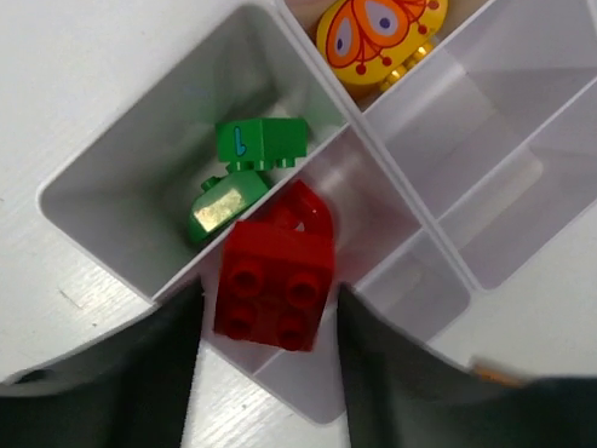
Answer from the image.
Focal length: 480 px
Input: Compute the depth of the white tray located at (101, 187) in camera coordinates. (Unit: centimeters) Reply in plain English.
Output: About 17.5 cm from the camera.
Input: Could you work out the distance between pixel (115, 160) and the white tray located at (101, 187)? (Unit: centimeters) Reply in plain English.
Output: Just about 1.6 cm.
Input: distance camera pixel (308, 321)
(Unit: centimeters) Reply in plain English.
Output: 13.5 cm, roughly.
Input: What is the distance between pixel (438, 231) and pixel (497, 367), measured point to point? (Unit: centimeters) Reply in plain English.
Output: Close to 14.7 cm.
Input: Camera distance of pixel (115, 160)? (Unit: centimeters) Reply in plain English.
Output: Depth: 16.5 cm.
Input: Could you tell me how far apart pixel (351, 207) and pixel (16, 402) really are? (Unit: centimeters) Reply in plain English.
Output: approx 23.6 cm
